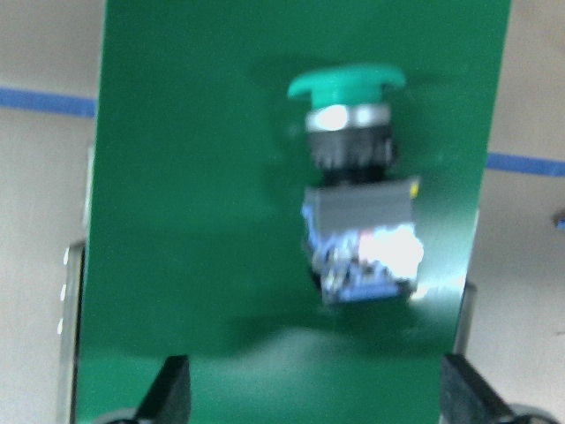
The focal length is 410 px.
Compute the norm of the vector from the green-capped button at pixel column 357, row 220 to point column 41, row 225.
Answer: 0.173 metres
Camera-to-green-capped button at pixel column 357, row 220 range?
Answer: 0.136 metres
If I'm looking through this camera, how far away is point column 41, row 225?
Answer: 0.216 metres
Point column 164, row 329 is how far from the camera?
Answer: 0.155 metres
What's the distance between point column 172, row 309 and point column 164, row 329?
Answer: 0.008 metres
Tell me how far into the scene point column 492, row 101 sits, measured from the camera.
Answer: 0.160 metres
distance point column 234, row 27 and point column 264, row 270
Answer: 0.090 metres
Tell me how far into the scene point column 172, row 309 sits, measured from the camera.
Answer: 0.154 metres
